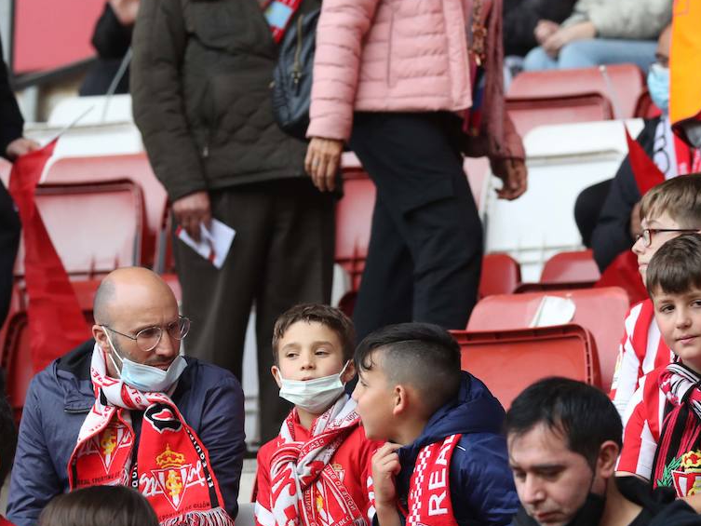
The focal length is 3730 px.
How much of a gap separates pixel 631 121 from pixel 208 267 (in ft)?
13.0

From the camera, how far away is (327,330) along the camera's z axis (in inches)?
366

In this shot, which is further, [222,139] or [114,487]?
[222,139]

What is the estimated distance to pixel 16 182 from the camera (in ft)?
42.9

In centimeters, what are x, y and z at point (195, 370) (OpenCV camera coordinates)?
(-40, 28, 974)

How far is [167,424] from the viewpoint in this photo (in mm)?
9327

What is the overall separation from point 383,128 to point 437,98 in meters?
0.21

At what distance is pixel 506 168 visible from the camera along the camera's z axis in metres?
11.9

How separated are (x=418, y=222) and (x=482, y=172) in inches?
175

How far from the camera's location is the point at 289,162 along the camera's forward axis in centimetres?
1197

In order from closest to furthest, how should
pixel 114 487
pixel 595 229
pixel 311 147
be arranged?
pixel 114 487 < pixel 311 147 < pixel 595 229

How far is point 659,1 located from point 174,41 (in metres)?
5.11

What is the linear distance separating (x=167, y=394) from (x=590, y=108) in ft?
23.3

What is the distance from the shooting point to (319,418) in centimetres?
915

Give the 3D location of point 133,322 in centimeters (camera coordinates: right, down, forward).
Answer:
(-56, 15, 956)

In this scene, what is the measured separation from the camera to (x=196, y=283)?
12177 mm

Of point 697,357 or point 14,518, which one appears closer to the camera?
point 697,357

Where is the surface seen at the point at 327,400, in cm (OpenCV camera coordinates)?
(-6, 34, 918)

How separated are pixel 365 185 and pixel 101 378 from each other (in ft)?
16.3

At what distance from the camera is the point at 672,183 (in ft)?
30.9

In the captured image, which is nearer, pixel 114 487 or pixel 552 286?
pixel 114 487

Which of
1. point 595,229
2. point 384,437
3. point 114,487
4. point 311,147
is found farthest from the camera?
point 595,229

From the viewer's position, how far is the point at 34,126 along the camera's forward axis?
1800 centimetres
